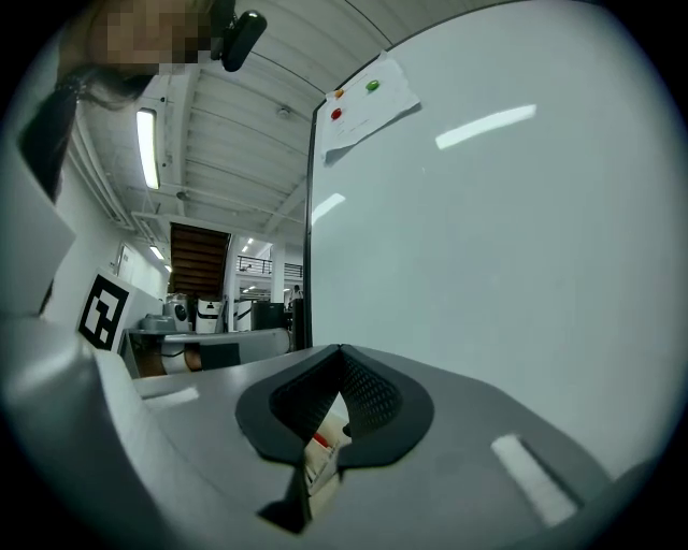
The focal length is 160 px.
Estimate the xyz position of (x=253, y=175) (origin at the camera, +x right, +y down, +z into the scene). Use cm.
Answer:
(-118.8, -124.2, 176.6)

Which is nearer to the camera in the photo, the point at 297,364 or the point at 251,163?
the point at 297,364

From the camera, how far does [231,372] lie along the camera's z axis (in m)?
0.062

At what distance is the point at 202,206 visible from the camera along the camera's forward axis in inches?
81.58

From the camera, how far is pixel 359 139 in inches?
8.31

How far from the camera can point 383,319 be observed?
162mm

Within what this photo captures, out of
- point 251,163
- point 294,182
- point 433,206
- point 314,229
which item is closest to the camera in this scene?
point 433,206

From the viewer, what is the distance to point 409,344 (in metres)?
0.140

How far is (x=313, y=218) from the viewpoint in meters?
0.269

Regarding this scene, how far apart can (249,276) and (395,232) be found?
3380 millimetres

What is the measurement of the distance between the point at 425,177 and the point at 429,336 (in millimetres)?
154

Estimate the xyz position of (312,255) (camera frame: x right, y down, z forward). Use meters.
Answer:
(-0.052, -0.026, 0.256)

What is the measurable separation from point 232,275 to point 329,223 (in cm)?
299.5

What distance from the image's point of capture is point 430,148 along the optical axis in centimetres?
13.8

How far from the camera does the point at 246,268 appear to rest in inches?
116.83

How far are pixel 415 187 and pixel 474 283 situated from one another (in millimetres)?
109

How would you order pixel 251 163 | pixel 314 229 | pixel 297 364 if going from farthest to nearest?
pixel 251 163 > pixel 314 229 > pixel 297 364

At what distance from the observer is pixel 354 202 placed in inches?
8.17

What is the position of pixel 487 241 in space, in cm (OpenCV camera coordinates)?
(11.3, -2.4, 10.3)

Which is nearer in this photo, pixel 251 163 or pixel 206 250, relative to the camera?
pixel 251 163

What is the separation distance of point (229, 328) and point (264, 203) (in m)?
2.153

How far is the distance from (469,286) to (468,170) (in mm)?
106

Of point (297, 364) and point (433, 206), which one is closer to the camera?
point (297, 364)
